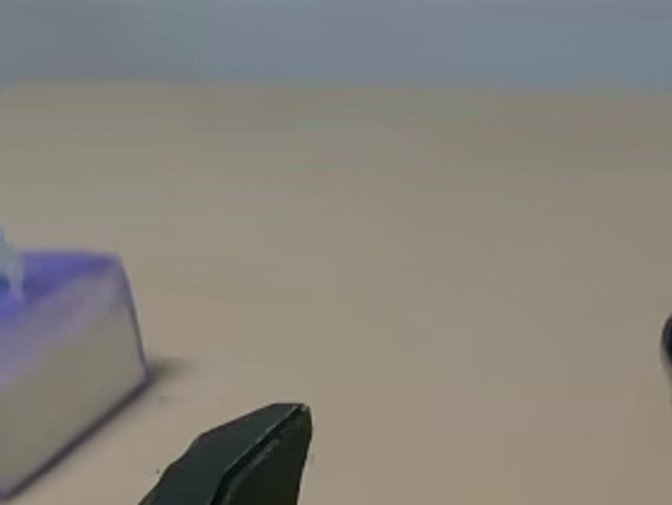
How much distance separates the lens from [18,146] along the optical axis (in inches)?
36.48

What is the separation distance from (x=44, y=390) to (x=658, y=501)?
230 millimetres

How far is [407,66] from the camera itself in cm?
154.5

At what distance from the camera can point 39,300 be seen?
373mm

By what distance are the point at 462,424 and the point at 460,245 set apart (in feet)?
0.715

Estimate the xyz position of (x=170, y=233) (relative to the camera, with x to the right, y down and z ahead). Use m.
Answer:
(-0.105, -0.011, 0.641)

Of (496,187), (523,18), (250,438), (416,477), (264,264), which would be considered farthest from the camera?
(523,18)

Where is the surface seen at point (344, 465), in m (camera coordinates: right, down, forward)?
(0.003, 0.079, 0.353)

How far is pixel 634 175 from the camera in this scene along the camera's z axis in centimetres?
70.3

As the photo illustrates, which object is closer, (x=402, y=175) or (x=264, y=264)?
(x=264, y=264)

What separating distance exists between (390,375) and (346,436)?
2.10 inches

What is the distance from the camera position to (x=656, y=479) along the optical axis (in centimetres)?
32.5

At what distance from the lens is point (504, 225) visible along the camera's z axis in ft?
1.994

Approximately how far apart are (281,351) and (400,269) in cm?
11.8

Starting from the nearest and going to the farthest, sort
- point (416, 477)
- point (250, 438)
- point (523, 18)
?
1. point (250, 438)
2. point (416, 477)
3. point (523, 18)

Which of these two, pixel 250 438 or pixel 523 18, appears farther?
pixel 523 18

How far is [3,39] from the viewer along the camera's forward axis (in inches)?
70.47

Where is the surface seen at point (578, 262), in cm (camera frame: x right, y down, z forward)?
(13.9, 0.5, 53.6)

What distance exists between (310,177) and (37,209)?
0.645ft

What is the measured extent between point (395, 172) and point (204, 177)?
148mm

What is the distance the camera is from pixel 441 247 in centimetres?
57.4

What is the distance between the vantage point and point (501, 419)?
14.76 inches

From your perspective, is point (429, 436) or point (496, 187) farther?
point (496, 187)
